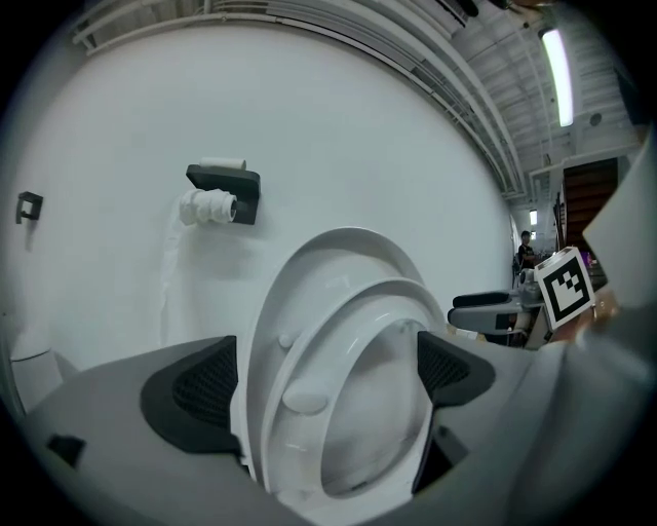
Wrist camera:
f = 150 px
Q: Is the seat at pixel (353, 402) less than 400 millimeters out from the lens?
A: Yes.
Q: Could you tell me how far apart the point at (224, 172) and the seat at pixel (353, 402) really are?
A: 495 millimeters.
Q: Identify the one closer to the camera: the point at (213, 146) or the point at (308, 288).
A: The point at (308, 288).
